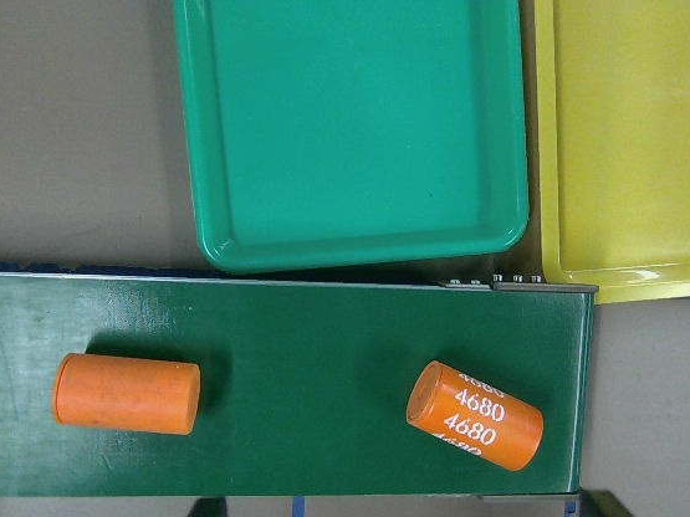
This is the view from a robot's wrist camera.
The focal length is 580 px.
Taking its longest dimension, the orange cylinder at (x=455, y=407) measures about 9 cm.
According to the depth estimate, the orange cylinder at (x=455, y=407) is 38 cm from the camera.
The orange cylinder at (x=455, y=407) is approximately 5 cm in width.
